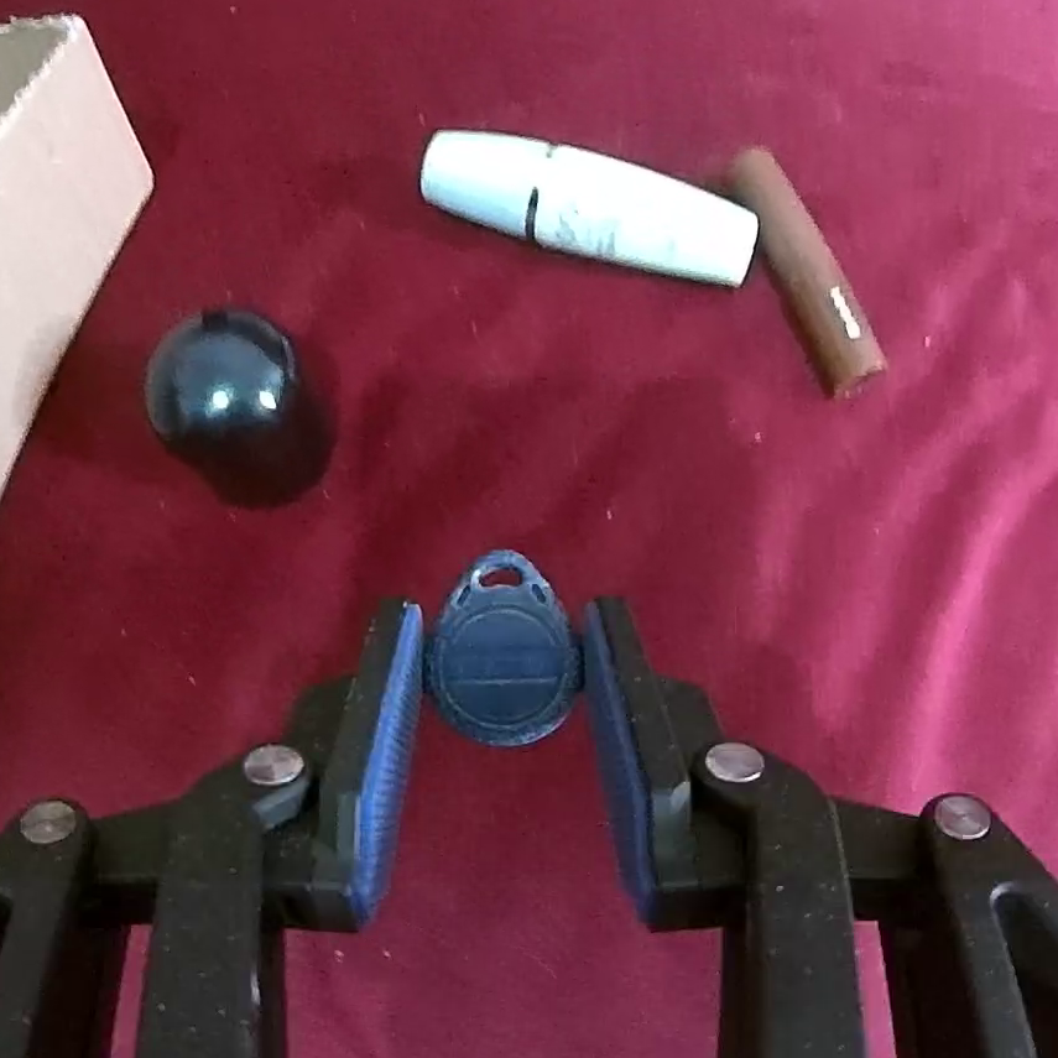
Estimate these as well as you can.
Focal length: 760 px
> Shifting the dark rounded cap @ (x=240, y=407) which way, right or left in the camera view, would widen the horizontal gap between it and the white tube?
[A] right [B] left
B
> A person faces the camera. To push the dark rounded cap @ (x=240, y=407) toward the white tube, which way should they slide it, their right or left?
[A] left [B] right
A
